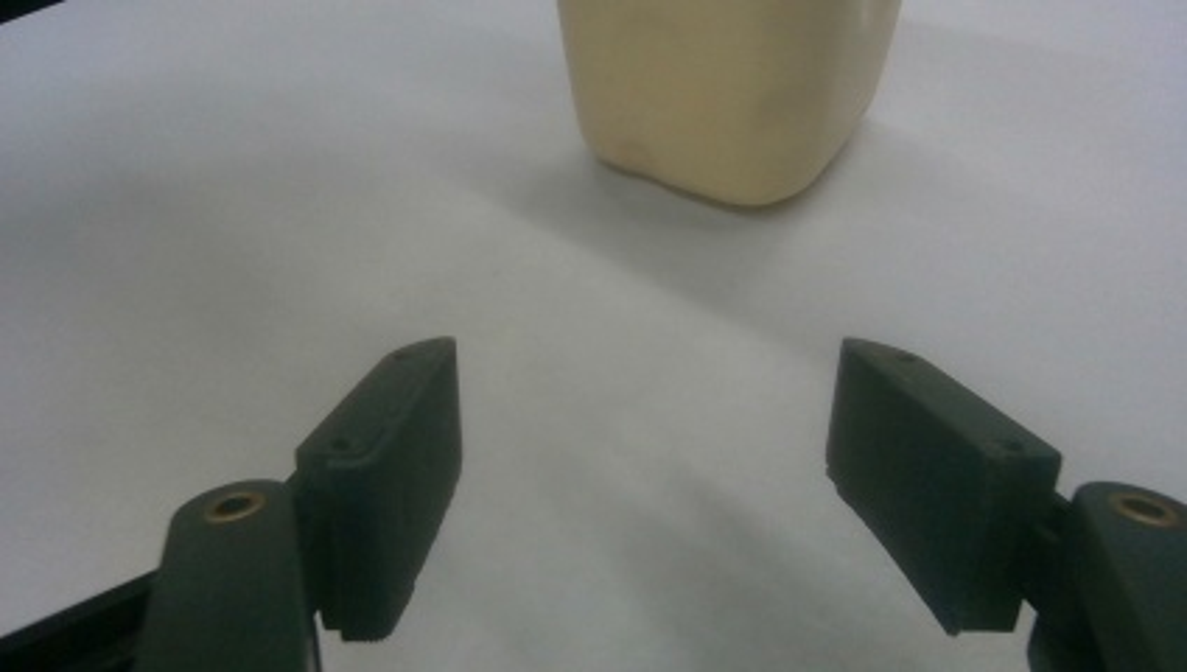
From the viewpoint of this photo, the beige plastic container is 158 mm away.
